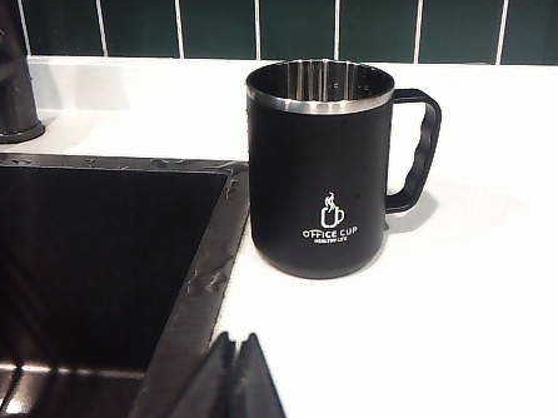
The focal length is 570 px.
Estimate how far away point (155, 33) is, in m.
0.561
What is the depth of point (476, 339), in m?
0.287
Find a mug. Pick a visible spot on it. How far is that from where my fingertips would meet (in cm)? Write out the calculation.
Where the fingertips would meet: at (244, 356), depth ~ 9.6 cm
Mug: at (322, 172), depth ~ 29.9 cm
Forward = object depth - fingertip depth = 29.9 - 9.6 = 20.3 cm
Right of the fingertips ~ 2.2 cm
Down from the fingertips ~ -1.7 cm
Straight-line distance = sqrt(forward**2 + right**2 + down**2) = sqrt(20.3**2 + 2.2**2 + (-1.7)**2) = 20.5 cm
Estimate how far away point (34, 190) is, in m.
0.466
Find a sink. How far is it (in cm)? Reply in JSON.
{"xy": [54, 250], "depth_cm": 48.5}
